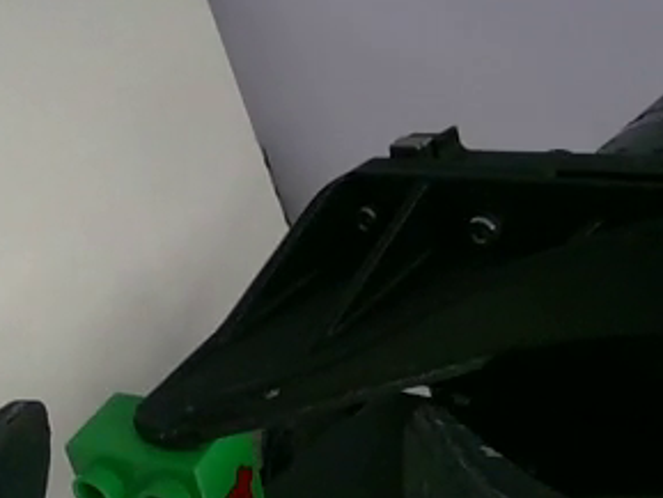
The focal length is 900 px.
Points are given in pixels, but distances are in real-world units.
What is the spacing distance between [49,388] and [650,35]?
0.51 meters

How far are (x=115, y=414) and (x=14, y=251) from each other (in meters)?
0.37

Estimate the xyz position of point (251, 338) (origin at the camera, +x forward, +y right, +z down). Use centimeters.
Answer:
(17.8, -1.6, 1.8)

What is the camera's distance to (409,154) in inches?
8.15

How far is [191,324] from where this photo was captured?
670mm

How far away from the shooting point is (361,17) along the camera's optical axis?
773mm

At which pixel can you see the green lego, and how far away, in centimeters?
[177, 492], 15.7 centimeters

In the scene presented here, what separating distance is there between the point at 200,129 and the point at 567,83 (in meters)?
0.30

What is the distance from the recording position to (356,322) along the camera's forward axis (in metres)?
0.17

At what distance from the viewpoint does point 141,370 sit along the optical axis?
606 mm

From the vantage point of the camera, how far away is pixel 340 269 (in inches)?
7.74

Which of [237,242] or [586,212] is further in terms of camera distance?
[237,242]

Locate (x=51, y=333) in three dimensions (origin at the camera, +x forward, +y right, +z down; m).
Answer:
(0.532, -0.170, 0.052)

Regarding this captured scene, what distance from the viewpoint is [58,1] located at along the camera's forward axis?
578mm

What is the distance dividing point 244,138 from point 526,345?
63.7 centimetres

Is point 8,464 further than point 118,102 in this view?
No

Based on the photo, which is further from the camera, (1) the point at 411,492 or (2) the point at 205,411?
(2) the point at 205,411

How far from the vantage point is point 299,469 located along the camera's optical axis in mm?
198
